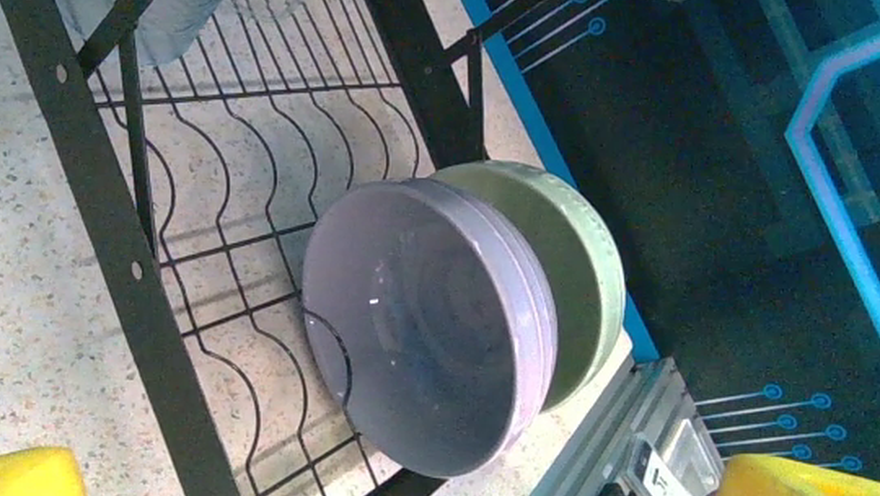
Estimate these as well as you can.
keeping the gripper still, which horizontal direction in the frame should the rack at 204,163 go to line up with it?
right

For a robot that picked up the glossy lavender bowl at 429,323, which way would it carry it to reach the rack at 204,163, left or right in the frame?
left

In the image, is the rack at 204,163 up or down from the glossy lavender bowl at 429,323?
up

